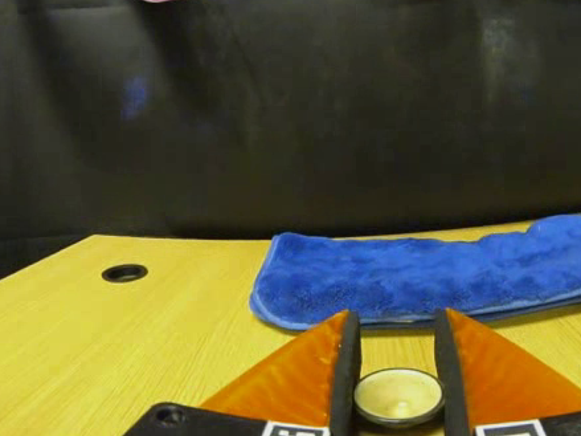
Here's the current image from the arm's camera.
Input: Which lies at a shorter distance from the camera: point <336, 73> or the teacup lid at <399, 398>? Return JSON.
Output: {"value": "teacup lid at <399, 398>"}
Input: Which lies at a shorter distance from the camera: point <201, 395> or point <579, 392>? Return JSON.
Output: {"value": "point <579, 392>"}
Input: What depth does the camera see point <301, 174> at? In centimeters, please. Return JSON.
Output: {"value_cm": 49.1}
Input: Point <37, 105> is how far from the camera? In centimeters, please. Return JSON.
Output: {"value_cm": 50.8}
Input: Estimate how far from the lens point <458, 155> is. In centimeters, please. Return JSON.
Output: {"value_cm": 45.2}
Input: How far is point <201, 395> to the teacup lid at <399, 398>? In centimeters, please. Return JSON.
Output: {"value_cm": 16.2}
